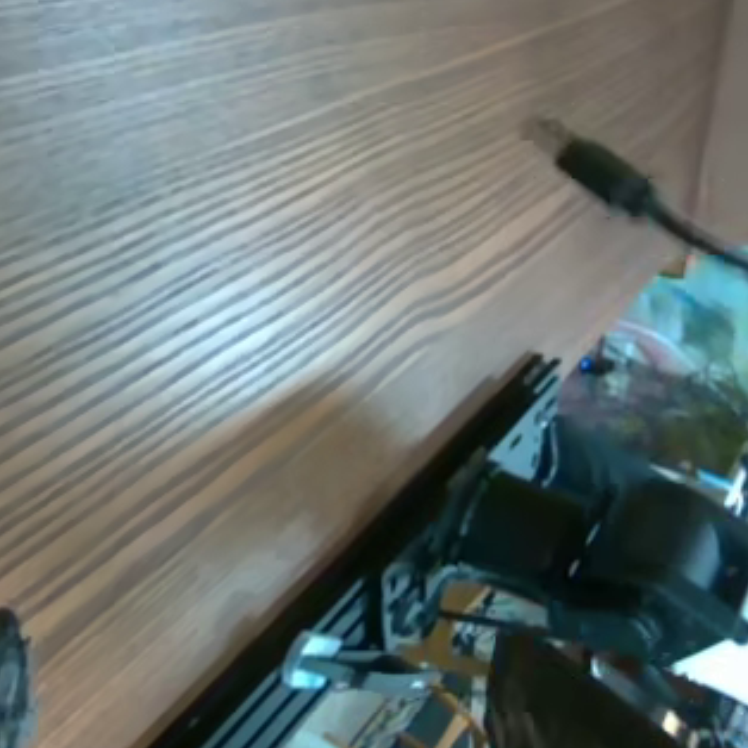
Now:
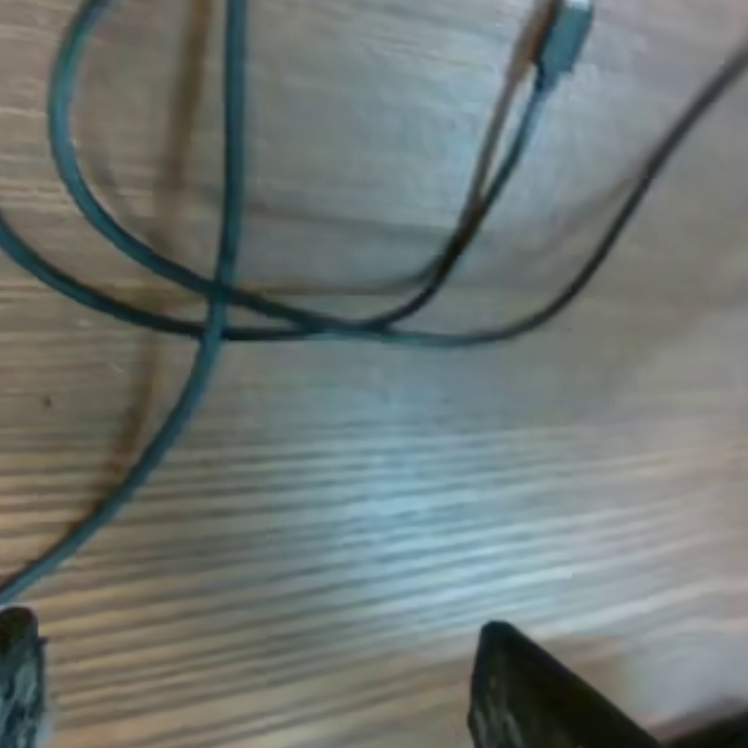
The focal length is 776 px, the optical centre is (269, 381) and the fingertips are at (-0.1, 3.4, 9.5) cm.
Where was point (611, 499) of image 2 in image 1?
[269, 248]
